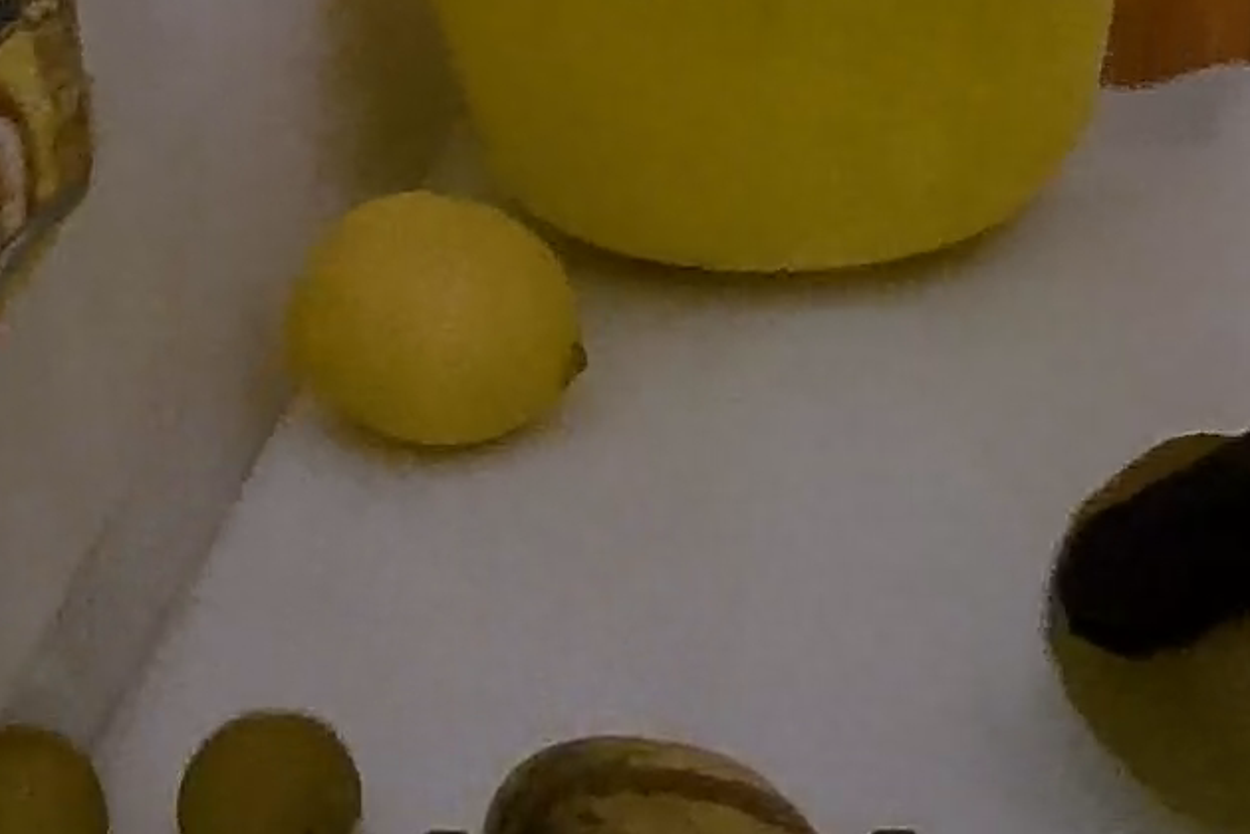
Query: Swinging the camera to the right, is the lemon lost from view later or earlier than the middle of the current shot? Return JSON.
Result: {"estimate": "earlier"}
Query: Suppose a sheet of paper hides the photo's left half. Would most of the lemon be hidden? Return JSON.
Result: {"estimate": "yes"}
